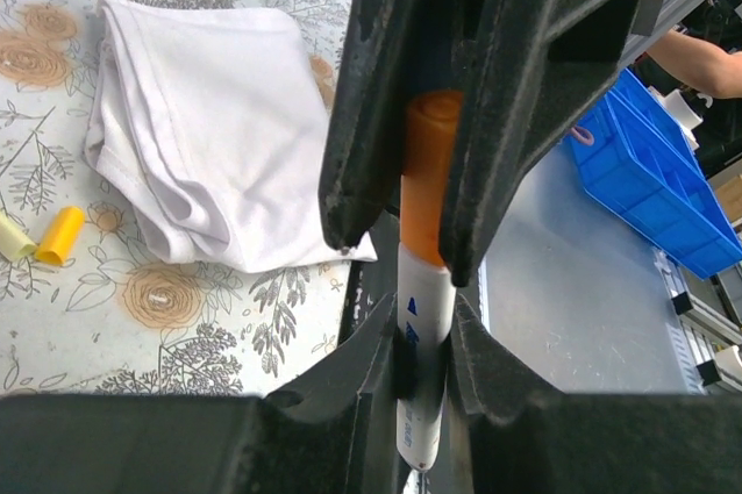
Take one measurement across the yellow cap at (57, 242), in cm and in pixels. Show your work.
True size ≈ 3.2 cm
Opposite edges: (47, 263), (76, 207)
Apparent size = √((76 − 47)² + (263 − 207)²) = 63 px
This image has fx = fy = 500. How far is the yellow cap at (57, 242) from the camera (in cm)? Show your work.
Depth = focal length × true size / apparent size = 500 × 3.2 / 63 = 25.4 cm
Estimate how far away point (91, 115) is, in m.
0.303
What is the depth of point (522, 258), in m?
0.532
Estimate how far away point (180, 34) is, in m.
0.339
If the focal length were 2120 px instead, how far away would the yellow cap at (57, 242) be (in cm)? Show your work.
Depth = focal length × true size / apparent size = 2120 × 3.2 / 63 = 107.7 cm
